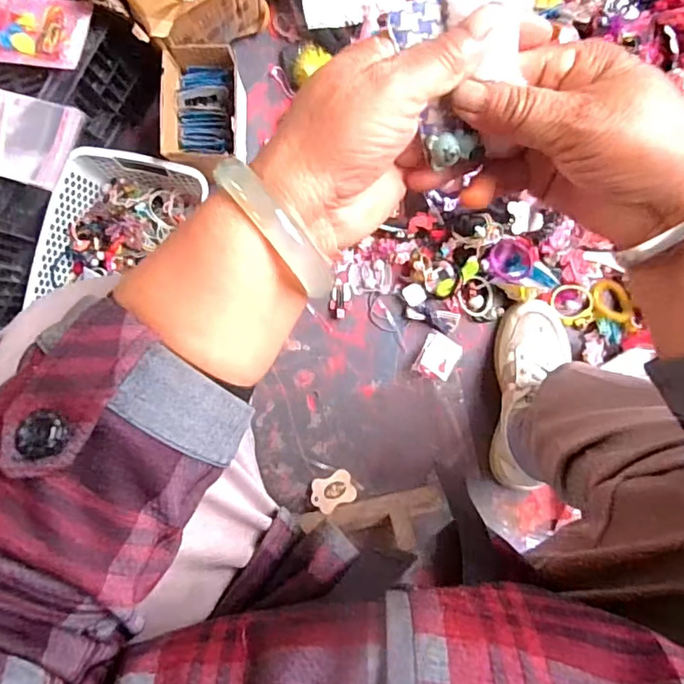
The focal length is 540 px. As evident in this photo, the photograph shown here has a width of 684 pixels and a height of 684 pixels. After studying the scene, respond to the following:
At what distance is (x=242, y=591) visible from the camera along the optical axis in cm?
34.5

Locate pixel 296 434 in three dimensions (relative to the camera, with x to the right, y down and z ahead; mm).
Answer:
(-66, 120, 762)

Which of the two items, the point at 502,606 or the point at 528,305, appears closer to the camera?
the point at 502,606

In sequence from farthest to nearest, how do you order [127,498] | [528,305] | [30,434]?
[528,305] > [127,498] > [30,434]

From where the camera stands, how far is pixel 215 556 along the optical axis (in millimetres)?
337

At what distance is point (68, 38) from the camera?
1.734 ft

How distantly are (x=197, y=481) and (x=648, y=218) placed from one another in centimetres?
22.3

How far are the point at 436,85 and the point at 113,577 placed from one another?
233mm

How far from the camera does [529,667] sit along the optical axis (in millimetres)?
220

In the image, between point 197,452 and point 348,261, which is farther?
point 348,261

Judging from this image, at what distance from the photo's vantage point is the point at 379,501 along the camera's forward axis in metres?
0.733

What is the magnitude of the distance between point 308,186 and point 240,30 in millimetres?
644

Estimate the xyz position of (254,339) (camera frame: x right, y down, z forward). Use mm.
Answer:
(-38, -3, 230)

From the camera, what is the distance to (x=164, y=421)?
0.695ft

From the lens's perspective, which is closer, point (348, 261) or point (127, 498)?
point (127, 498)

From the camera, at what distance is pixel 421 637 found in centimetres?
22.5

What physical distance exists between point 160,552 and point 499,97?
244 mm

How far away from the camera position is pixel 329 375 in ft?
2.478

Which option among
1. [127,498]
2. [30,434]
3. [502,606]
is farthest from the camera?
[502,606]

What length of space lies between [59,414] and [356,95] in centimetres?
16.4

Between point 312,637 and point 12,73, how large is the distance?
2.098ft

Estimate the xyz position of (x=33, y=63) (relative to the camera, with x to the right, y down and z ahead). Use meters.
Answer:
(-0.343, -0.311, 0.546)

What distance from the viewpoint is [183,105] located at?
25.47 inches
